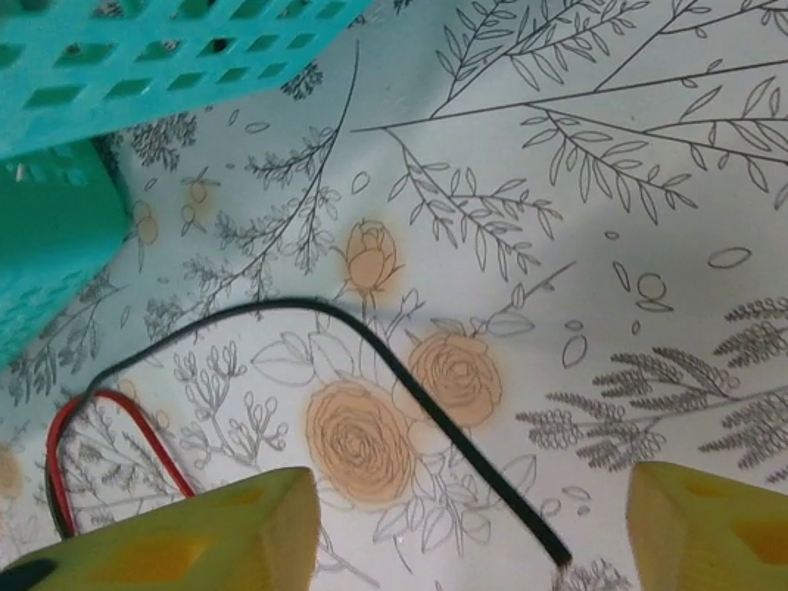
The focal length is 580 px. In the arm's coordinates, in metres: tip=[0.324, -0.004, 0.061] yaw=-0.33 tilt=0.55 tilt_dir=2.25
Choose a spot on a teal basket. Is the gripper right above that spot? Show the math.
Teal basket: pixel (58, 215)
Spot straight below the gripper: (568, 393)
Offset right in the image ~ -0.144 m
Offset up in the image ~ 0.043 m
Image right, in the arm's axes = (cos(yaw), sin(yaw)) = (cos(-0.33), sin(-0.33)) = (0.946, -0.324)
Image up, in the arm's axes = (-sin(yaw), cos(yaw)) = (0.324, 0.946)
Move = offset right * image right + offset up * image up = -0.144 * (0.946, -0.324) + 0.043 * (0.324, 0.946) = (-0.122, 0.087) m
New position = tip + move = (0.324, -0.004) + (-0.122, 0.087) = (0.202, 0.083) m
Length of the move = sqrt((-0.122)**2 + 0.087**2) = 0.150 m
Lined up (within 0.02 m)? 0.150 >= 0.02, so no
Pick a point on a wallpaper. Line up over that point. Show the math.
Wallpaper: pixel (607, 167)
Spot straight below the gripper: (568, 393)
Offset right in the image ~ 0.008 m
Offset up in the image ~ 0.054 m
Image right, in the arm's axes = (cos(yaw), sin(yaw)) = (cos(-0.33), sin(-0.33)) = (0.946, -0.324)
Image up, in the arm's axes = (-sin(yaw), cos(yaw)) = (0.324, 0.946)
Move = offset right * image right + offset up * image up = 0.008 * (0.946, -0.324) + 0.054 * (0.324, 0.946) = (0.025, 0.048) m
New position = tip + move = (0.324, -0.004) + (0.025, 0.048) = (0.349, 0.044) m
Length of the move = sqrt(0.025**2 + 0.048**2) = 0.054 m
Lined up already (within 0.02 m)? 0.054 >= 0.02, so no
